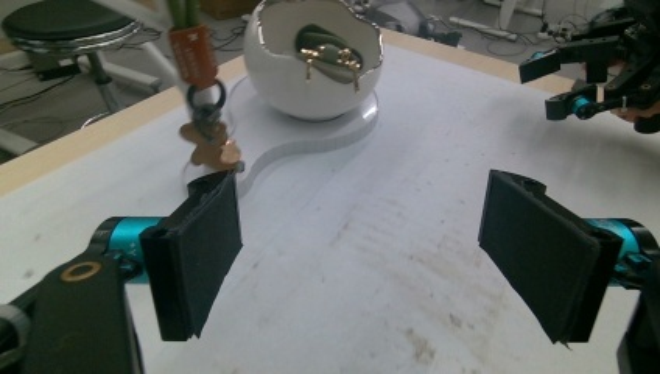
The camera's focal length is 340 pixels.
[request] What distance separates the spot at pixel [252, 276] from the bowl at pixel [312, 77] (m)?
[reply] 0.167 meters.
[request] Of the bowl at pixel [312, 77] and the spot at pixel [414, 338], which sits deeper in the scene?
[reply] The bowl at pixel [312, 77].
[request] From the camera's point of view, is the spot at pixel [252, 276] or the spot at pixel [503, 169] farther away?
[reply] The spot at pixel [503, 169].
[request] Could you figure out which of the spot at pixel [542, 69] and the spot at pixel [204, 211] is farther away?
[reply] The spot at pixel [542, 69].
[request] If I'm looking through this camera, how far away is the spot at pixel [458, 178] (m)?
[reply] 0.325 meters.
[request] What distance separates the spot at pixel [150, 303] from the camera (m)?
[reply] 0.210 meters.
